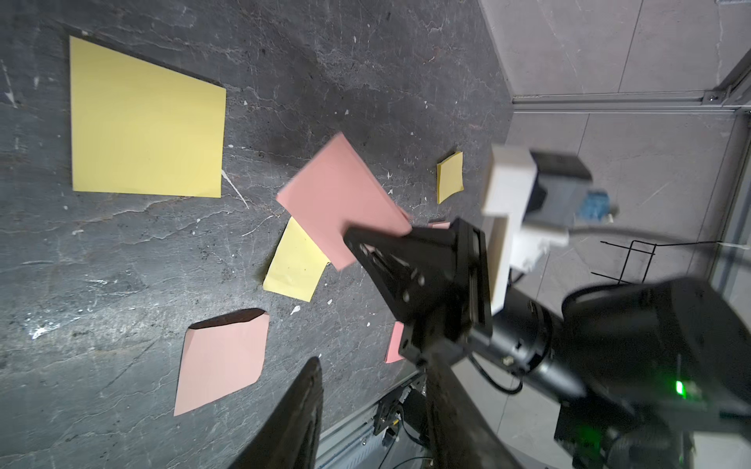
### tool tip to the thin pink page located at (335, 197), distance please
Something like 4.7 inches.

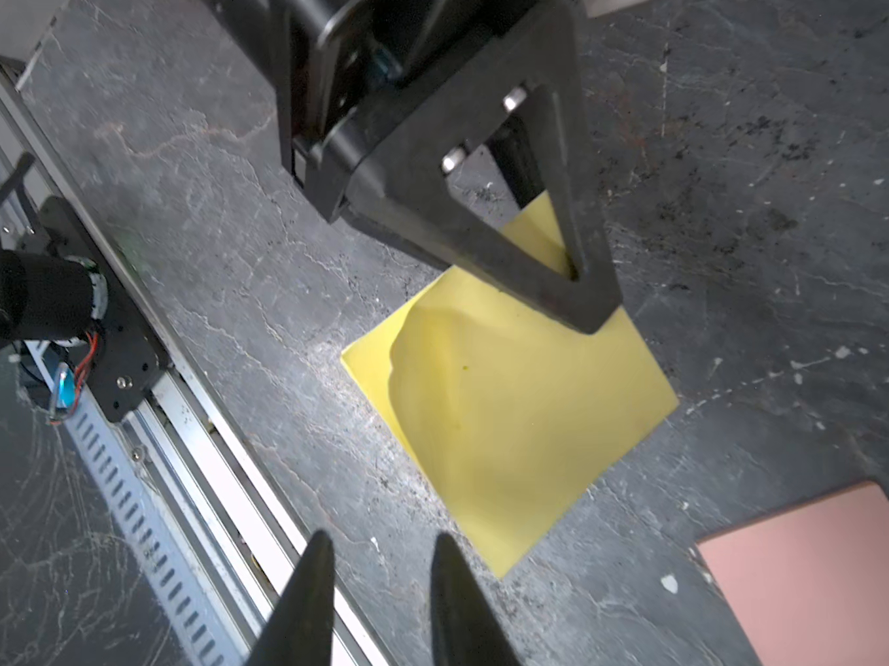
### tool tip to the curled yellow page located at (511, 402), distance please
Something like 2.1 inches.

